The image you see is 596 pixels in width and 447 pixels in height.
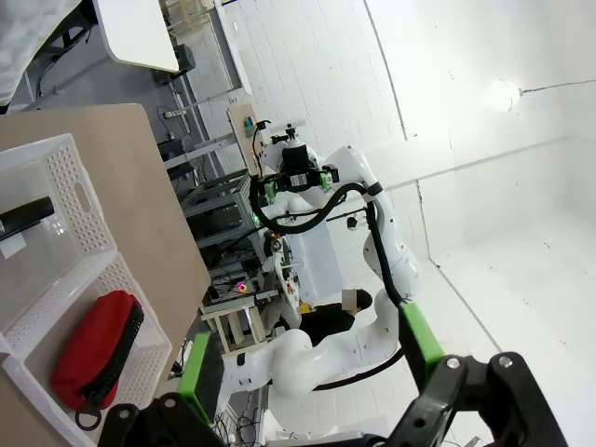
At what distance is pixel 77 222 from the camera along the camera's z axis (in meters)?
0.477

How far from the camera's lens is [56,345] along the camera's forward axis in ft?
1.292

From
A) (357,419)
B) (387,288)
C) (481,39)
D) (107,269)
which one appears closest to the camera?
(107,269)

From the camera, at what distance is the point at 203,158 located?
3514 millimetres

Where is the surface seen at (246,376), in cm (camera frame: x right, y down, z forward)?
(-12.4, 40.2, 86.8)

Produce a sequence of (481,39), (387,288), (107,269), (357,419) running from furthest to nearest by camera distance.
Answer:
(481,39)
(357,419)
(387,288)
(107,269)

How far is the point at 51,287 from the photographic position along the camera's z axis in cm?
40.0

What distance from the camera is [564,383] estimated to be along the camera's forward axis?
6.019 feet

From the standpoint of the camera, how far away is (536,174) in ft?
11.856

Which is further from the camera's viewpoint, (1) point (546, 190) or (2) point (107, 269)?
(1) point (546, 190)

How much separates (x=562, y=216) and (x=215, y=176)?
15.351ft

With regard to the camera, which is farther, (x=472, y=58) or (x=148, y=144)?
(x=472, y=58)

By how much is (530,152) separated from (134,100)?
454.0 centimetres

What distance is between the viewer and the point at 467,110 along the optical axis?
135.83 inches

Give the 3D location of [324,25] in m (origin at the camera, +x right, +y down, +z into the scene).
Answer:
(0.371, -2.282, 3.272)

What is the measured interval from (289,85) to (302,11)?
88.9 cm

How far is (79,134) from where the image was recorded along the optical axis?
1.799ft

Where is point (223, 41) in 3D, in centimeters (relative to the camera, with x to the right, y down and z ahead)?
(-73.5, -206.9, 324.7)

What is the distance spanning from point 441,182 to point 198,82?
3130mm

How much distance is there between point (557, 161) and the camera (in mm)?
3507

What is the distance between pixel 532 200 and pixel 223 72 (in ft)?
14.003

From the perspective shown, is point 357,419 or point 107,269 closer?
point 107,269

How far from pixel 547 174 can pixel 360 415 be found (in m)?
3.837
